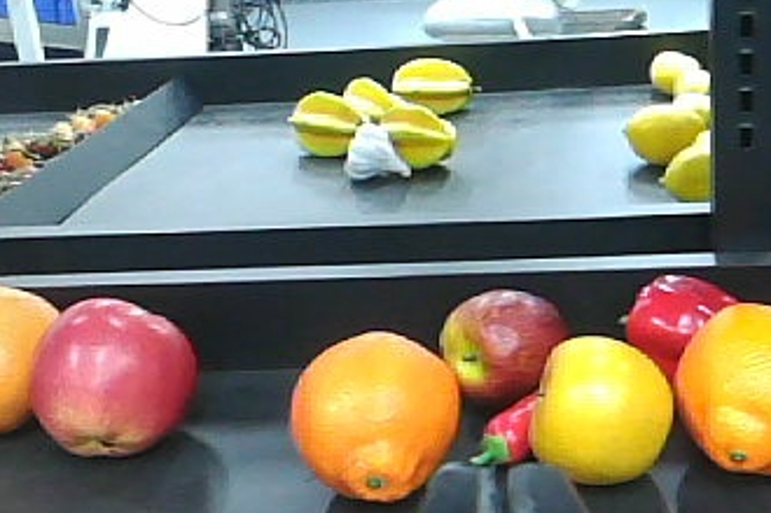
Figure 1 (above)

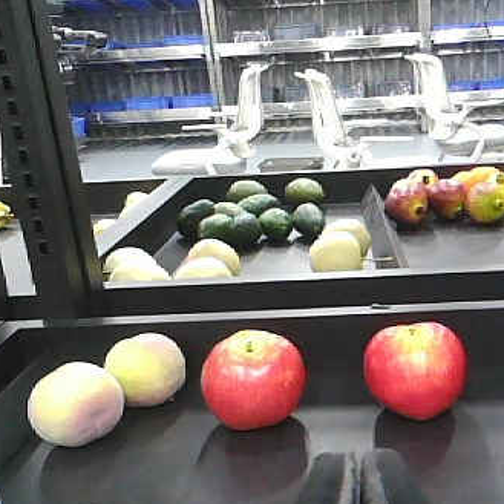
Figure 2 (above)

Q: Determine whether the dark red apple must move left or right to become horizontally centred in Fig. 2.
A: left
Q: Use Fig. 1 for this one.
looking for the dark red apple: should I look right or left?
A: left
